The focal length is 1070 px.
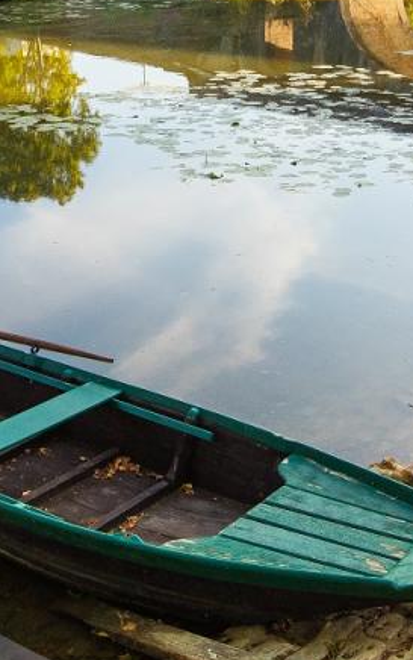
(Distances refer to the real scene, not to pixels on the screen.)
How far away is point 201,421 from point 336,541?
3.46ft

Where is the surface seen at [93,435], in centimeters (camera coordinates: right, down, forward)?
(-58, 52, 564)

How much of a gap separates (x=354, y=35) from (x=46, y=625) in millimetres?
21099

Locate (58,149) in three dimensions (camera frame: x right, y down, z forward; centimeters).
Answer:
(-180, -219, 1291)

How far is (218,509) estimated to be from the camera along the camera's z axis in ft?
16.6

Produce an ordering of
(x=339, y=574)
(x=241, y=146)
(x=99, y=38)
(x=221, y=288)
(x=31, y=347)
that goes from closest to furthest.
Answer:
1. (x=339, y=574)
2. (x=31, y=347)
3. (x=221, y=288)
4. (x=241, y=146)
5. (x=99, y=38)

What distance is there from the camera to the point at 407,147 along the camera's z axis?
12600 millimetres

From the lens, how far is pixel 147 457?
213 inches

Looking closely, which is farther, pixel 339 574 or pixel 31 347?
pixel 31 347

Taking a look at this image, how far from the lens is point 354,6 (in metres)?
30.8

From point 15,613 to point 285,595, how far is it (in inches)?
52.0

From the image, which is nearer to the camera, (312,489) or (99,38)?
(312,489)

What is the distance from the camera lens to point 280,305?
25.9 feet

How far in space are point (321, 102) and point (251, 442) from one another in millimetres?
11372

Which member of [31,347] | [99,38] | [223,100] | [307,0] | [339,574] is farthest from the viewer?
[307,0]

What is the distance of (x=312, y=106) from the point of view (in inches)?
600

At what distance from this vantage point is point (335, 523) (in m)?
4.42

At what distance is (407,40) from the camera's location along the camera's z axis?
2336 centimetres

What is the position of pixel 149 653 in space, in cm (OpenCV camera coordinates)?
(-22, 124, 444)

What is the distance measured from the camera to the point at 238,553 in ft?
14.0

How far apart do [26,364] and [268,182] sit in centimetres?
566

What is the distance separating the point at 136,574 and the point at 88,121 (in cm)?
1072

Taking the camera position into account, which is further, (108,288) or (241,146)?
(241,146)
